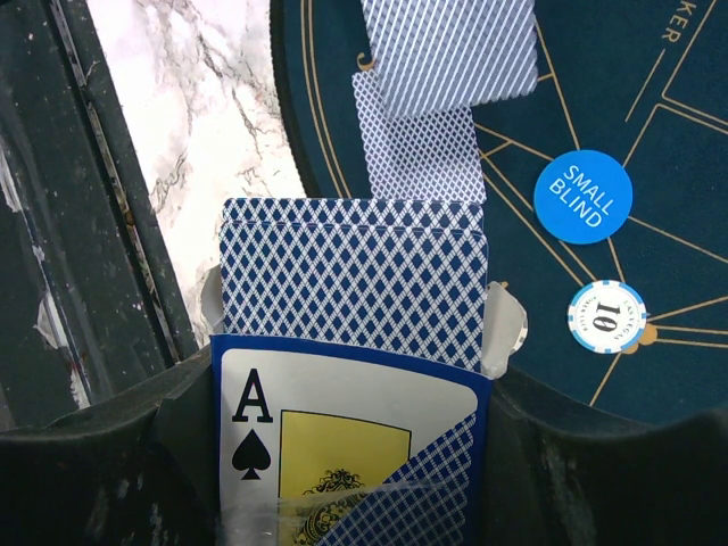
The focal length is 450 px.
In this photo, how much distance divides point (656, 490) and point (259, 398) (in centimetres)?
8.0

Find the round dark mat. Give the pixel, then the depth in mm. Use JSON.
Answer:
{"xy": [590, 68], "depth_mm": 237}

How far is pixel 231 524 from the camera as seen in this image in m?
0.105

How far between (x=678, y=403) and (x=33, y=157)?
428 mm

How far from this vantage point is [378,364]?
0.319 feet

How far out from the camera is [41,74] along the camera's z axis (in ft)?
0.973

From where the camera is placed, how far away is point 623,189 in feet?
0.768

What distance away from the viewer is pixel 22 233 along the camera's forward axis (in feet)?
0.987

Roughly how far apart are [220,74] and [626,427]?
288mm

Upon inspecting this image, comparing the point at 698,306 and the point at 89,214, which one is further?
the point at 89,214

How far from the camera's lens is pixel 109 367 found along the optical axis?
299 millimetres

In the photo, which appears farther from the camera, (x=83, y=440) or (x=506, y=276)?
(x=506, y=276)

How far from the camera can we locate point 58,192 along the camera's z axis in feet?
0.980

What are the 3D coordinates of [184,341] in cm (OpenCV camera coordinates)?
(-12.0, 4.3, 29.2)

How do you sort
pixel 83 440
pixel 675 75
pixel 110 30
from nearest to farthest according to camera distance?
1. pixel 83 440
2. pixel 675 75
3. pixel 110 30

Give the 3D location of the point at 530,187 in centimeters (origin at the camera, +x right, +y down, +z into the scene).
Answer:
(9.0, -4.9, 24.6)

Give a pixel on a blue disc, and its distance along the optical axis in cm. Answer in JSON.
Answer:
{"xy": [581, 195], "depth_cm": 23.7}

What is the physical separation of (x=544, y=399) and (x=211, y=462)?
75mm

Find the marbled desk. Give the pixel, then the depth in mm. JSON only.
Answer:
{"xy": [193, 149], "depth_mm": 281}

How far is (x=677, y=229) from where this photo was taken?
0.235 m
